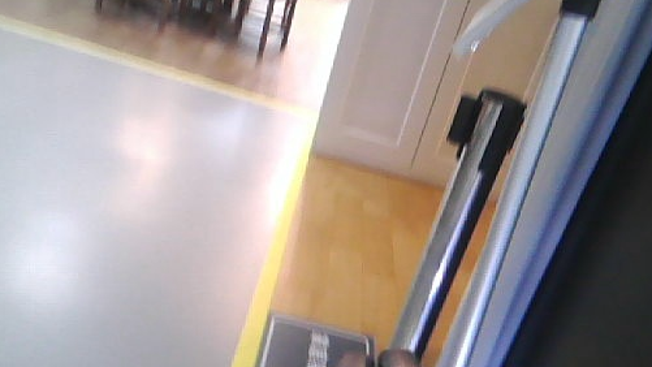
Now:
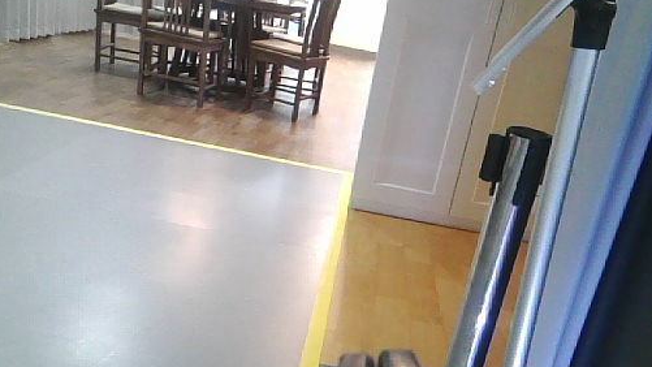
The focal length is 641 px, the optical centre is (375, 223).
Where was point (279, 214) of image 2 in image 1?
[237, 151]
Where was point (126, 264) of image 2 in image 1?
[72, 192]
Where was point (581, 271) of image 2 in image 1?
[538, 241]
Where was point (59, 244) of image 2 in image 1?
[0, 164]
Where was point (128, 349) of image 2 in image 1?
[69, 281]
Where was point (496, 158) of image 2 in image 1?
[466, 119]
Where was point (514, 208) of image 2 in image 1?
[479, 175]
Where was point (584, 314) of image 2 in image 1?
[537, 283]
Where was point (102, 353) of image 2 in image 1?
[41, 283]
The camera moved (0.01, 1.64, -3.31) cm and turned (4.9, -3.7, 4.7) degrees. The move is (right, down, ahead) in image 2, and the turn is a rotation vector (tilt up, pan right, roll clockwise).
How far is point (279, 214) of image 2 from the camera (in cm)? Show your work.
In image 1: (237, 151)
Lens distortion: small
Without the rotation = (237, 151) rotated by (-4.9, 3.7, -4.7) degrees = (277, 216)
Parallax in x = 277 − 279 = -2 px, too small to triangulate
Depth ≈ 285.0 cm
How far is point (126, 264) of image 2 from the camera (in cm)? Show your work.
In image 1: (72, 192)
Lens distortion: small
Without the rotation = (72, 192) rotated by (-4.9, 3.7, -4.7) degrees = (122, 270)
Parallax in y = 270 − 264 = 6 px, too small to triangulate
Depth ≈ 214.5 cm
